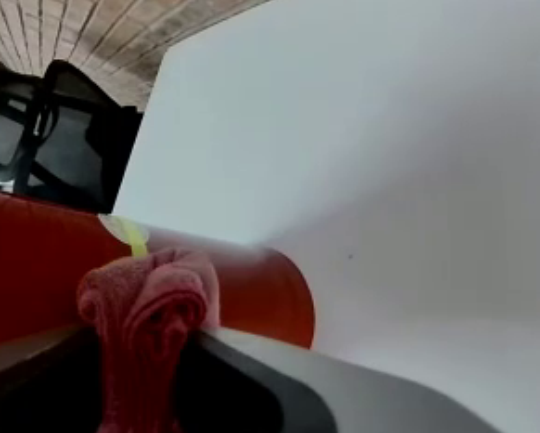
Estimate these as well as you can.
What depth would a depth sensor at the camera report for the red cloth at column 136, row 413? Answer: Looks like 8.8 cm.
What's the distance to the surface at column 77, row 19 from the camera position? Answer: The surface at column 77, row 19 sits about 44.3 cm away.
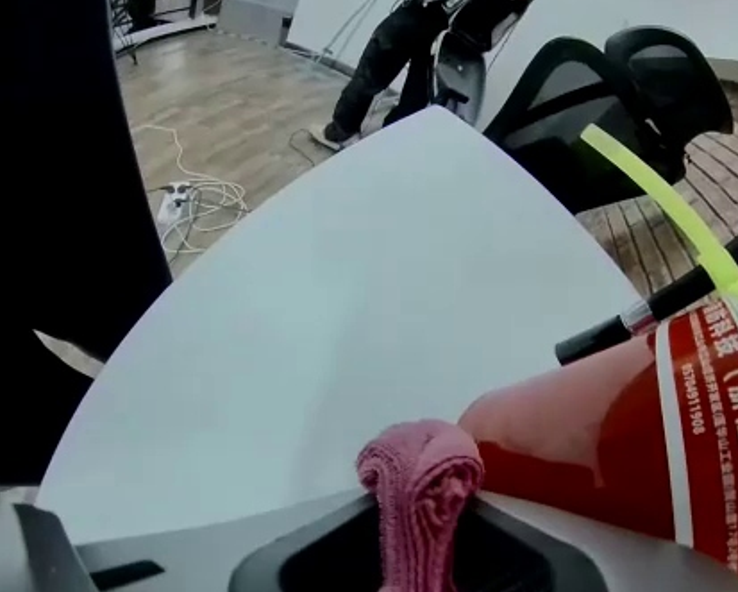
What depth would a depth sensor at the camera report for the crumpled pink cloth at column 419, row 503? Answer: Looks like 7.0 cm.
What's the distance to the surface at column 370, row 492 from the camera position? Answer: The surface at column 370, row 492 sits about 8.1 cm away.
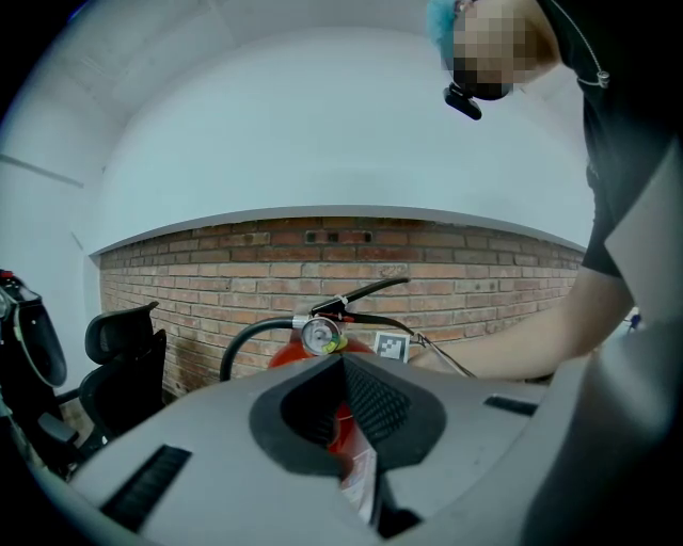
What depth would a depth sensor at the camera report for the small pressure gauge at column 318, row 336? Answer: Looks like 14.2 cm.
What's the distance to the surface at column 295, row 221 from the camera position? Answer: The surface at column 295, row 221 sits about 55.2 cm away.
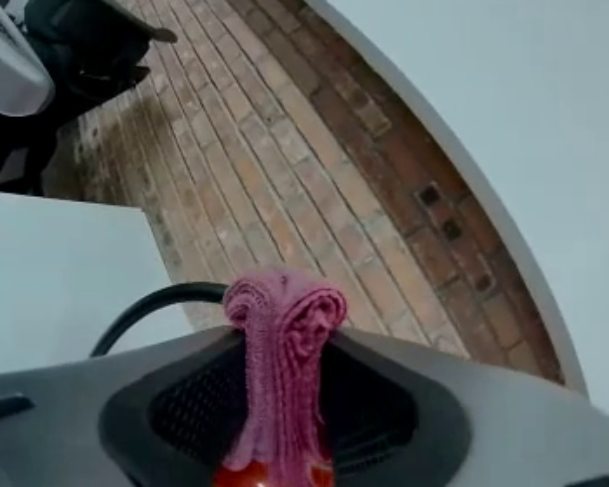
What depth would a depth sensor at the camera report for the surface at column 399, row 65? Answer: Looks like 34.0 cm.
What's the distance to the bunched pink knitted cloth at column 286, row 353 from the camera position? Answer: The bunched pink knitted cloth at column 286, row 353 sits about 9.6 cm away.
